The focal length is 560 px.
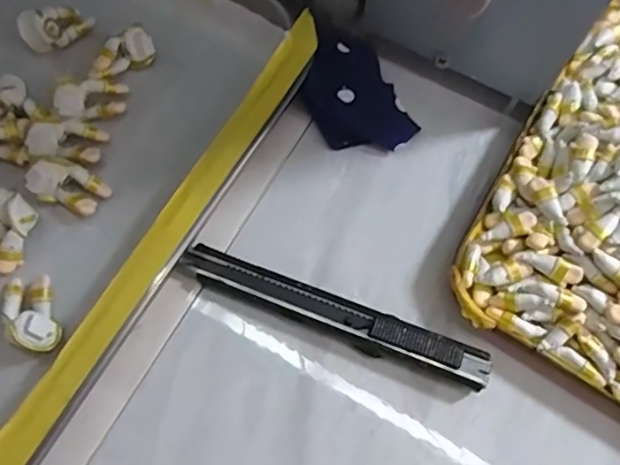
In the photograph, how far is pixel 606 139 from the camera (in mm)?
231

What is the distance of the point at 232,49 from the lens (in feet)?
0.870

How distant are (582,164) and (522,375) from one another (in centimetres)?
8.8

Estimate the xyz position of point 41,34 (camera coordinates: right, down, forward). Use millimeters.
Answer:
(-121, -89, 247)

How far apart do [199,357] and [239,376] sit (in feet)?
0.057

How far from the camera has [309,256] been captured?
0.236 metres

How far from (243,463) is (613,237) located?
163mm

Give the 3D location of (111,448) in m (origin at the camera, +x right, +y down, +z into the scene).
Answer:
(-0.073, 0.080, 0.205)

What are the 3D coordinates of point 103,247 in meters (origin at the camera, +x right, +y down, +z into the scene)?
(-0.087, 0.006, 0.231)

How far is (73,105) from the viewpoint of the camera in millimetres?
238

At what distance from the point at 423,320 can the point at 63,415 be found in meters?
0.138

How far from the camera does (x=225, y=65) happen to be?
265 millimetres

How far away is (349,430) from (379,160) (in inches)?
4.57

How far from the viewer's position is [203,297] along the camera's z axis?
8.90 inches

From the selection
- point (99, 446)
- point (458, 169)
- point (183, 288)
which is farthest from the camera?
point (458, 169)

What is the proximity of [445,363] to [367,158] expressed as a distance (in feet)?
0.315

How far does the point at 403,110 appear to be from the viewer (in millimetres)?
258

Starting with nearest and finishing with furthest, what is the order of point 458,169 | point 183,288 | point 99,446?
point 99,446
point 183,288
point 458,169

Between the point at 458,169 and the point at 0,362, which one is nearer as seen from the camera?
the point at 0,362

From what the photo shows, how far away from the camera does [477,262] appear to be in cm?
22.6

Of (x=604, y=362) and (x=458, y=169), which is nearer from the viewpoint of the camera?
(x=604, y=362)

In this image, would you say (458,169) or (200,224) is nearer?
(200,224)

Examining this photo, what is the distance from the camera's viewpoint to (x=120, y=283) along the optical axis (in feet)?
0.672
